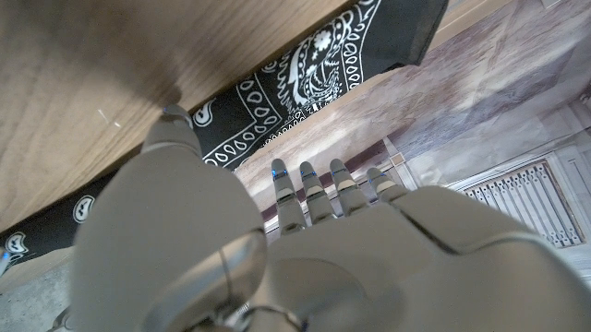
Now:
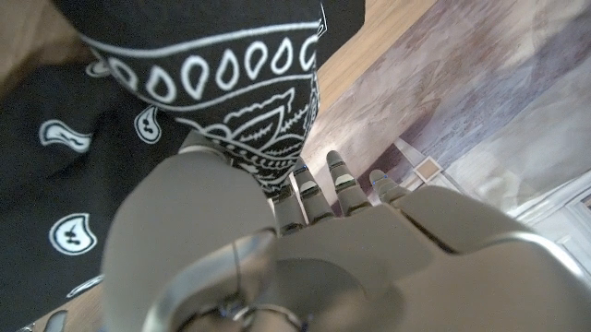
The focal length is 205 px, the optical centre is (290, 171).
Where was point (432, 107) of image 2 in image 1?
[410, 122]
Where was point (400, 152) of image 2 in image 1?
[384, 145]
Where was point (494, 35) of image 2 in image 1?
[456, 86]
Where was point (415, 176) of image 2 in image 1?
[389, 162]
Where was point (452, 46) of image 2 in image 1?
[432, 85]
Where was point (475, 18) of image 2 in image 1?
[450, 71]
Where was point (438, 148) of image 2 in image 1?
[406, 148]
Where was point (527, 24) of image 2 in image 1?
[475, 86]
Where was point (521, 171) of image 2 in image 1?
[443, 170]
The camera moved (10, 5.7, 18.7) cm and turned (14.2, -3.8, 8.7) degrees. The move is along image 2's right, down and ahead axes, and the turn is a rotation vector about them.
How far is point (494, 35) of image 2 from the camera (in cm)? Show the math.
Same point in image 1: (456, 86)
Lens distortion: small, but non-square pixels can throw off triangulation
Depth by eye: about 28.1 cm
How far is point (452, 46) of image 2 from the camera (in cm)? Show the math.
Same point in image 1: (432, 85)
Lens distortion: small, but non-square pixels can throw off triangulation
Depth by eye: about 30.2 cm
